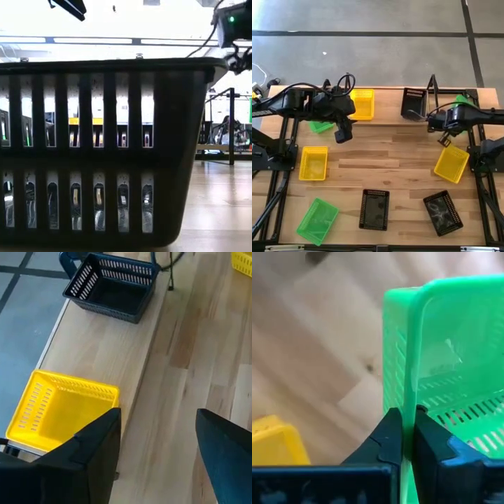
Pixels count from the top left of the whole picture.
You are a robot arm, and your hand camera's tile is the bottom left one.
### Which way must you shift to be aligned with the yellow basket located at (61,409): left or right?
left

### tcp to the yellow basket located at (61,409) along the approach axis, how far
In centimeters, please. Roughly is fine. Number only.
26

